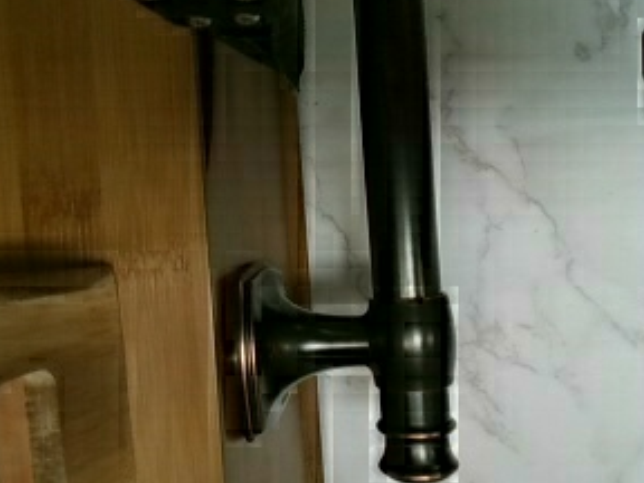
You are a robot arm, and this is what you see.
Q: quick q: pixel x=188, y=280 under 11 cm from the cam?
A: No.
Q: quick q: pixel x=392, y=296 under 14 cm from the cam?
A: No.
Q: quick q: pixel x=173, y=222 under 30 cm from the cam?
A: Yes.
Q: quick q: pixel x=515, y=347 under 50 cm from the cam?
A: Yes.
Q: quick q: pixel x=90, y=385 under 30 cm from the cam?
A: Yes.
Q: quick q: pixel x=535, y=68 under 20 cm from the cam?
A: No.
